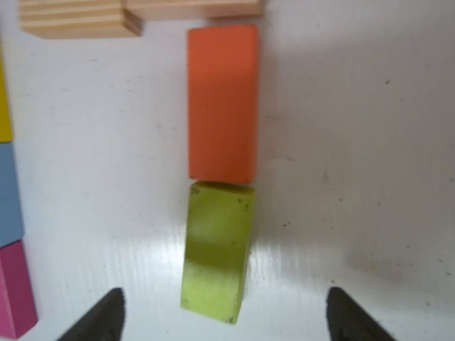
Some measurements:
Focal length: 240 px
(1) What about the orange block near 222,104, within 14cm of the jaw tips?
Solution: Yes
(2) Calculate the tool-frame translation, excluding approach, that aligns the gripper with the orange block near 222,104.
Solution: 0.2cm left; 6.5cm up
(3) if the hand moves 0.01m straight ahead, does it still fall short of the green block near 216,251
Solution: Yes
